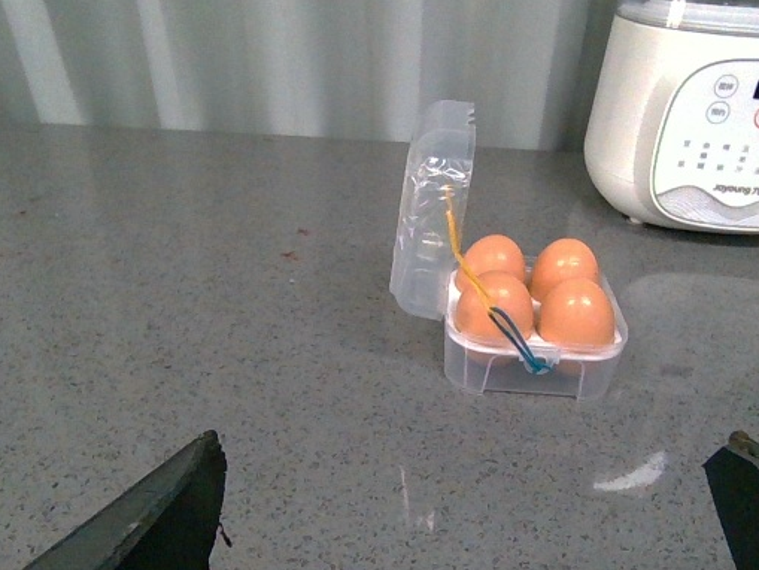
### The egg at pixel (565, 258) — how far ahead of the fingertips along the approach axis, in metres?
0.246 m

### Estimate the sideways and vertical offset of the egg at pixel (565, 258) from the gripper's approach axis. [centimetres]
right: 8.1 cm, then down: 7.1 cm

